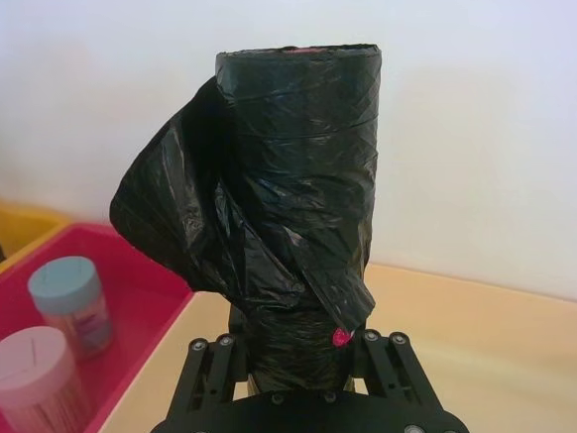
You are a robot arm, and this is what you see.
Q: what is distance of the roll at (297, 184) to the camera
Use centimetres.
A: 9.8
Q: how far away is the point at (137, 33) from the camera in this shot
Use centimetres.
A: 29.9
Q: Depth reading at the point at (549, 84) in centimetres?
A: 23.1
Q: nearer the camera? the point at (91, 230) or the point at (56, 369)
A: point at (56, 369)
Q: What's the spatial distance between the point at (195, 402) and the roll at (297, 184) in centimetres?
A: 7.8
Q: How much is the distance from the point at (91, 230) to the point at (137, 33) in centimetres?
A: 19.2
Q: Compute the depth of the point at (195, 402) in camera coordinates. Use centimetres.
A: 12.1
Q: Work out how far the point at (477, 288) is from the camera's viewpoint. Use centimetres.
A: 30.8
